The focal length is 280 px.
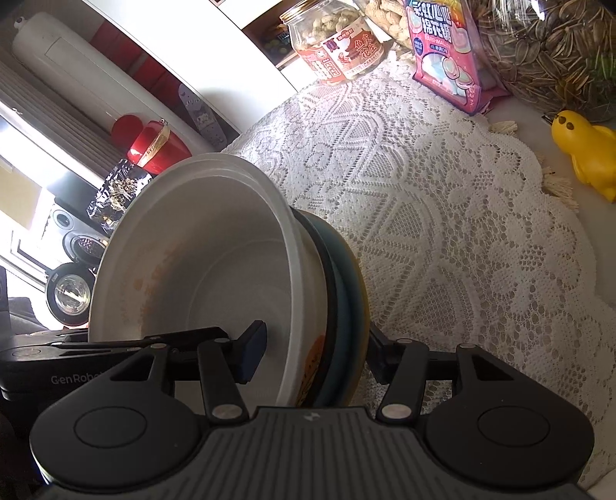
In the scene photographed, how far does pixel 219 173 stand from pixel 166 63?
1.696 meters

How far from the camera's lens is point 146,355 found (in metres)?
0.076

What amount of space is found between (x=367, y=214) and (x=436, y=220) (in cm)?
5.9

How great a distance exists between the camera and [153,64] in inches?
50.28

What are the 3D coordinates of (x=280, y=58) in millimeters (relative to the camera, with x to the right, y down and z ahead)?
(-186, -1163, 1359)

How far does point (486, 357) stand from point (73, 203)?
201.5 cm

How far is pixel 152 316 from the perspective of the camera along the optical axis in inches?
5.86

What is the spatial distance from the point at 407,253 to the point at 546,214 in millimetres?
99

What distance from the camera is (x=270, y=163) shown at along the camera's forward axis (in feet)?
1.224

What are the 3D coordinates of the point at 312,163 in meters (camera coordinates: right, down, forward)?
(0.001, -0.107, 0.310)

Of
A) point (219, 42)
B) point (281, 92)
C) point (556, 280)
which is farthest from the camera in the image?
point (281, 92)

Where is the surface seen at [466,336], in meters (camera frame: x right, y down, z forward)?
(0.086, 0.043, 0.139)

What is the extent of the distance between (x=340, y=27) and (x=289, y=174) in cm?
23.1

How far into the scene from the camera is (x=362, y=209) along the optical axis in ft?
0.764

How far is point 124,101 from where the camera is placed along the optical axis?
120.2 cm

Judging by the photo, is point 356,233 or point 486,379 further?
point 356,233

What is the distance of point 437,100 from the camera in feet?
0.761

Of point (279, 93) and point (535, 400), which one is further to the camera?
point (279, 93)

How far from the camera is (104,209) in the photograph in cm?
45.7

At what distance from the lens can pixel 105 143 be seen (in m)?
1.252

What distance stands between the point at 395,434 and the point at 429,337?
11.7 centimetres

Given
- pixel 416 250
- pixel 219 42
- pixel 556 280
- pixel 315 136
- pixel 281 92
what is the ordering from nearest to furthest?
1. pixel 556 280
2. pixel 416 250
3. pixel 315 136
4. pixel 219 42
5. pixel 281 92

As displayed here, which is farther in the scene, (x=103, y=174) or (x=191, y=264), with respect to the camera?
(x=103, y=174)
